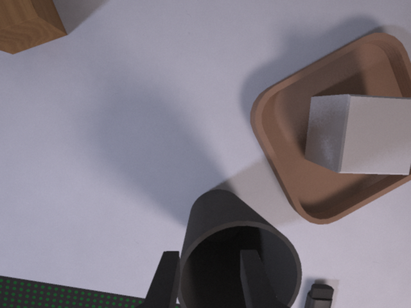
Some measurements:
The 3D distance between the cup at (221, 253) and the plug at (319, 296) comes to 12.0 cm.
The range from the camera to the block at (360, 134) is 19.5 cm.
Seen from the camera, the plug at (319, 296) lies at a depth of 27.5 cm.
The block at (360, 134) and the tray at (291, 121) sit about 6.5 cm from each other.
